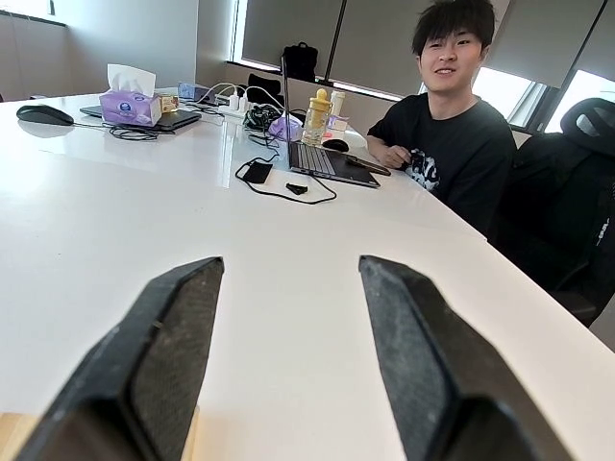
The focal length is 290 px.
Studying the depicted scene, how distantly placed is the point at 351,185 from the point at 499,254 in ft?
1.13

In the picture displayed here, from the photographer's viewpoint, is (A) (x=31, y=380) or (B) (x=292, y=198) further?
(B) (x=292, y=198)

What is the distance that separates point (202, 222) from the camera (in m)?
0.40

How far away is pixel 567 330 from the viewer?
14.38 inches

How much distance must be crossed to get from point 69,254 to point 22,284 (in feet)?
0.17

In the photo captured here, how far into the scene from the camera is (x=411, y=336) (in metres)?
0.06

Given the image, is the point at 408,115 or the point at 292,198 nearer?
the point at 292,198

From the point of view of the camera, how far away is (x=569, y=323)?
383mm

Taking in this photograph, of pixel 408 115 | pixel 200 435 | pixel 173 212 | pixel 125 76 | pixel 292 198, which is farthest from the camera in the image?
pixel 408 115

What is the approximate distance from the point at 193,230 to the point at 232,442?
25.7 cm

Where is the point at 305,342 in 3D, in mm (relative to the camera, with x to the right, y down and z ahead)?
(3, 84, 256)

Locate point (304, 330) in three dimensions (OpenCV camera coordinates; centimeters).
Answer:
(0.2, 7.7, 26.7)

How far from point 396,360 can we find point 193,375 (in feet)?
0.17

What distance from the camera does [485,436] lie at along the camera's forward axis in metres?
0.05

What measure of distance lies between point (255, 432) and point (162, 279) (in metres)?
0.16

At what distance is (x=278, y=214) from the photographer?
47.0 cm

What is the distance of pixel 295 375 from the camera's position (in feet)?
0.74

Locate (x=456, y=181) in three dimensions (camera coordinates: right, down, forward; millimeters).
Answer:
(429, -180, 807)

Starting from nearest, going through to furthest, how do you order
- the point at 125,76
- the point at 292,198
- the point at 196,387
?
the point at 196,387 < the point at 292,198 < the point at 125,76

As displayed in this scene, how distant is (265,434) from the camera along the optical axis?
18.6cm

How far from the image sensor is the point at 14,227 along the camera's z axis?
0.985 feet

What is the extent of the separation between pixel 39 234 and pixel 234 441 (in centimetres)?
29.0

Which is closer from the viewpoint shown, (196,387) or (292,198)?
(196,387)
